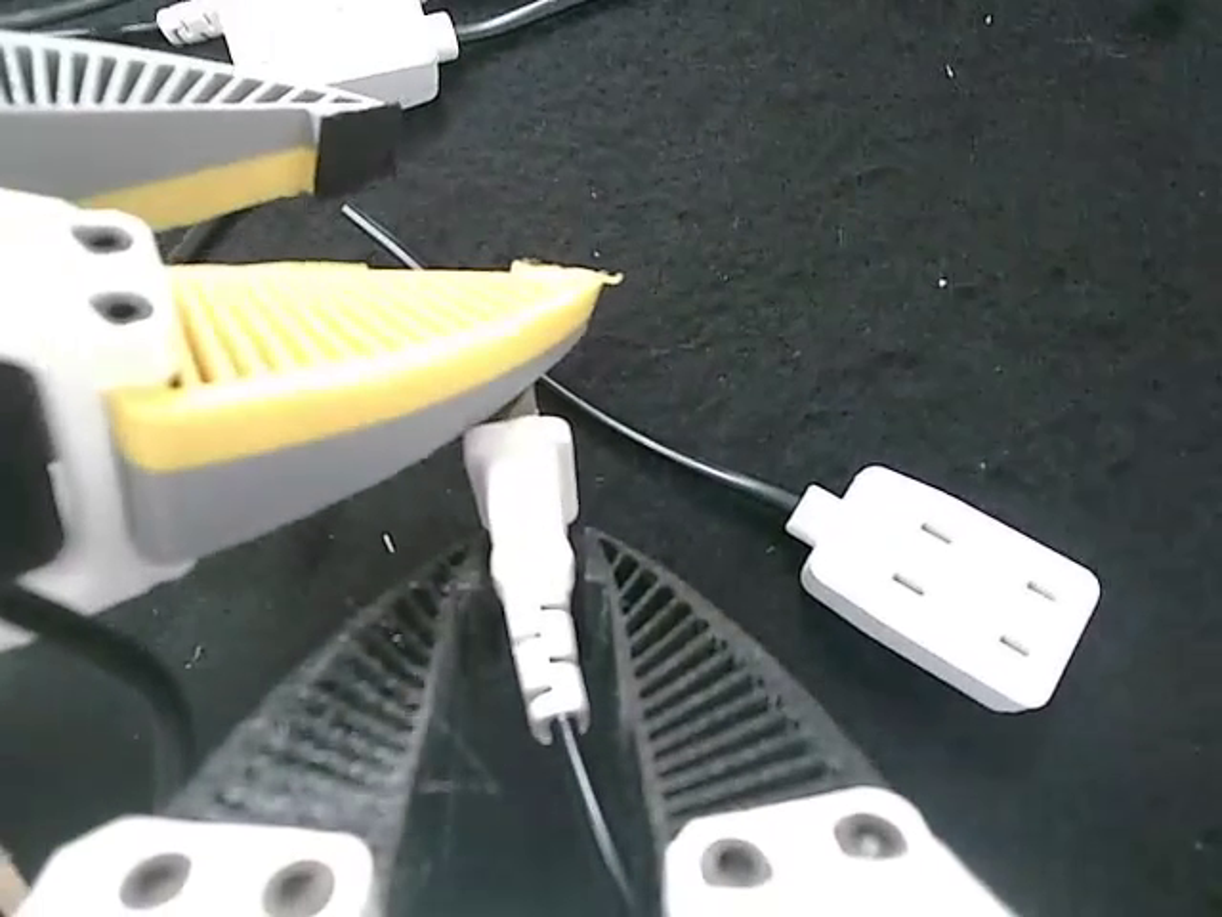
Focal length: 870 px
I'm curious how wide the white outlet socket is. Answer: 31 mm
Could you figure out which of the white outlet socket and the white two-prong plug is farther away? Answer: the white outlet socket
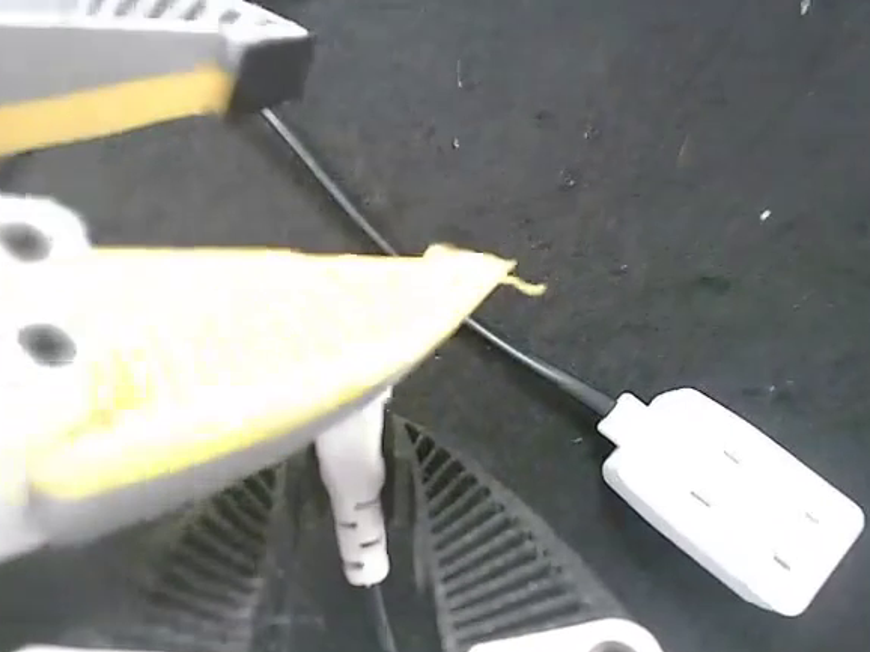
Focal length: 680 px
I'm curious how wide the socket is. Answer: 31 mm
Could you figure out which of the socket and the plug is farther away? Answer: the socket
